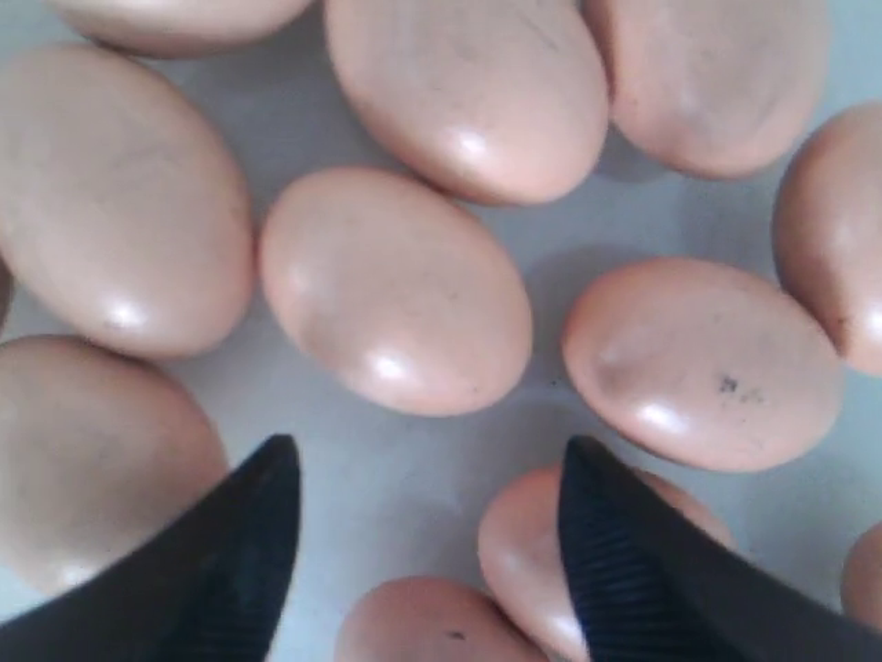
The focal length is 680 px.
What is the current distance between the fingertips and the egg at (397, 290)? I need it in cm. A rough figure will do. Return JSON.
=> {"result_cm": 4}
